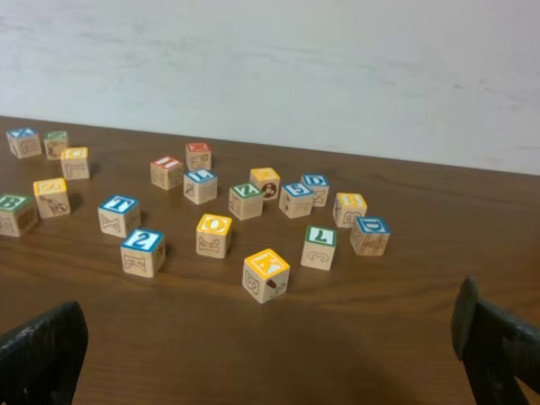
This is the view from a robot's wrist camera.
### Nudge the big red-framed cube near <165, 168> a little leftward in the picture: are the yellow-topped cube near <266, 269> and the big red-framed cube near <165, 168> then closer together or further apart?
Further apart

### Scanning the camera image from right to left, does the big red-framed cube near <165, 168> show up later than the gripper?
Yes

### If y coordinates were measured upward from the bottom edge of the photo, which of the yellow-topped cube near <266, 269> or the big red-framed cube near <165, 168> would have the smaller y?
The yellow-topped cube

